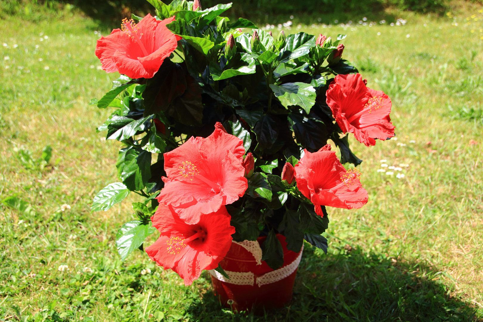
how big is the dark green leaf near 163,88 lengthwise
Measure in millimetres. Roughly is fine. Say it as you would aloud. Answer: Ninety-one millimetres.
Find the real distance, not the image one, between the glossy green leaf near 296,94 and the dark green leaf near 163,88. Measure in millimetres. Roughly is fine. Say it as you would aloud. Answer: One hundred ninety-seven millimetres.
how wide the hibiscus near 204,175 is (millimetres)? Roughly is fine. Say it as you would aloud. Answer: One hundred thirty-two millimetres.
